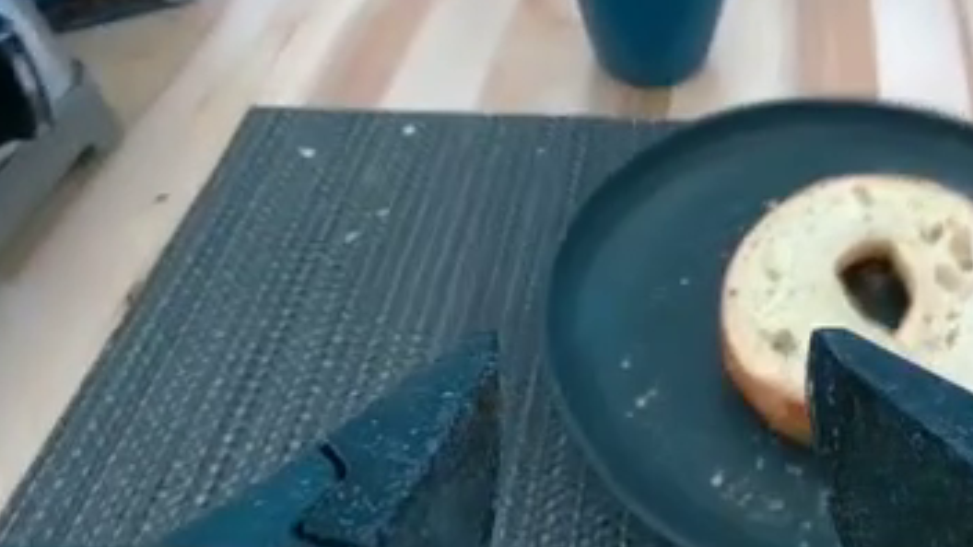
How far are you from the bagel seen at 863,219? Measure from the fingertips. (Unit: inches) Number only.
8
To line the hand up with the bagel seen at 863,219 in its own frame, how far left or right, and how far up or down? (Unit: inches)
3 right, then 2 down
